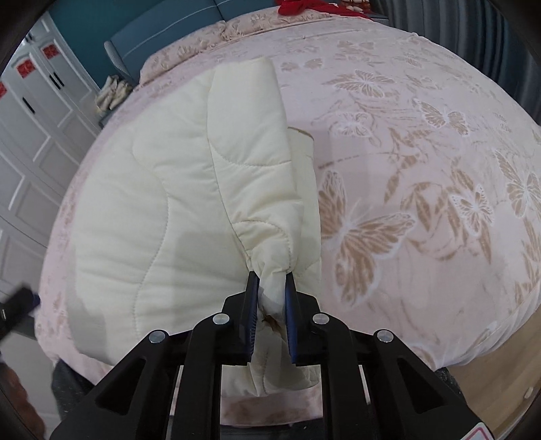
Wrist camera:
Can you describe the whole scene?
The camera looks down over a bed with a pale pink cover printed with butterflies and flowers, and a crumpled cream garment lies on it. Black gripper parts reach in from the bottom of the view. Pale cabinet doors stand to the left, and something red is at the far end of the bed.

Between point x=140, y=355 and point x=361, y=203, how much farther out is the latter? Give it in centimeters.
around 14.4 cm

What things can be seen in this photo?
A bed with a patterned cover, a cream piece of clothing, something red at the far end, pale cabinet doors, dark hanging fabric and black gripper parts.

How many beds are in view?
Just one.

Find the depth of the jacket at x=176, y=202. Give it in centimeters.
around 12.3 cm

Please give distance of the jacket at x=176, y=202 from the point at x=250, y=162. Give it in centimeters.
around 5.3 cm

